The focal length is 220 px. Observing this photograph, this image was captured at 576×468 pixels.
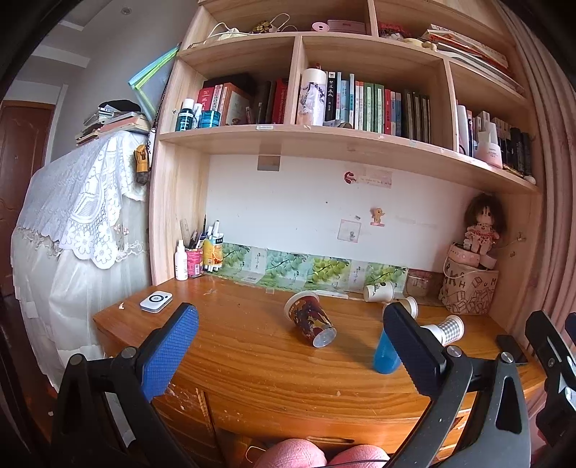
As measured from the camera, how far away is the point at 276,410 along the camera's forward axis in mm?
260

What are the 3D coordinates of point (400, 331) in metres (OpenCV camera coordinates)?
(0.053, 0.043, 0.089)

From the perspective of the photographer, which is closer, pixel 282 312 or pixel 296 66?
pixel 296 66

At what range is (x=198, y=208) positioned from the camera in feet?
2.558

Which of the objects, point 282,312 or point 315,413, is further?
point 282,312

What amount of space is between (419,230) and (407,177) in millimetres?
192

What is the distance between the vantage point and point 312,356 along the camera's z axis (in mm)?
390

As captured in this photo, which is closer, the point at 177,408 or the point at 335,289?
the point at 177,408

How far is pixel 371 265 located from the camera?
735 millimetres

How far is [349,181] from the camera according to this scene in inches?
27.83

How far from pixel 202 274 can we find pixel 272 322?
1.213 feet

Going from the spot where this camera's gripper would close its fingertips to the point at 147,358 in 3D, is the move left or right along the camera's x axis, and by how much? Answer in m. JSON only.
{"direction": "left", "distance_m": 0.054}

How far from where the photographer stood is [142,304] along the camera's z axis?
1.478ft

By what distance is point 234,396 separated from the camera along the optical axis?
27.1 cm

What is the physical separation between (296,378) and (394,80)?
0.826m

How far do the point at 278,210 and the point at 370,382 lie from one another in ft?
2.000

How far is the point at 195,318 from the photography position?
0.107 meters

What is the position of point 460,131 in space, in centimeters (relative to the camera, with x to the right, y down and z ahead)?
(42.5, -27.0, 37.0)

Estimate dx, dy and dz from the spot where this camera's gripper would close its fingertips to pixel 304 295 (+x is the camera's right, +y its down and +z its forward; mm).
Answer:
(35, 89, 355)

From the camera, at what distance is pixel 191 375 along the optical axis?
0.294 m

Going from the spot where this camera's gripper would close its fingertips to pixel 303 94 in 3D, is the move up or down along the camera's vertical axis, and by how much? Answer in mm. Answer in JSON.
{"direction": "up", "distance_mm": 377}

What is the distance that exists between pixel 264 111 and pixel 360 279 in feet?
2.107

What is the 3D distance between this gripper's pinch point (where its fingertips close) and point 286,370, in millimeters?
291

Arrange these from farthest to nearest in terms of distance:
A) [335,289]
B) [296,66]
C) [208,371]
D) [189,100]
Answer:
[335,289], [189,100], [296,66], [208,371]

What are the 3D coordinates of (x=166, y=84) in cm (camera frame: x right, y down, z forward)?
(-38.3, -48.8, 48.4)

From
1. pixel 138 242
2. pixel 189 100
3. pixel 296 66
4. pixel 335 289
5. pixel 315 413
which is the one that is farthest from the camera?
pixel 335 289

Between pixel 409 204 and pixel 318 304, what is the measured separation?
48.2 centimetres
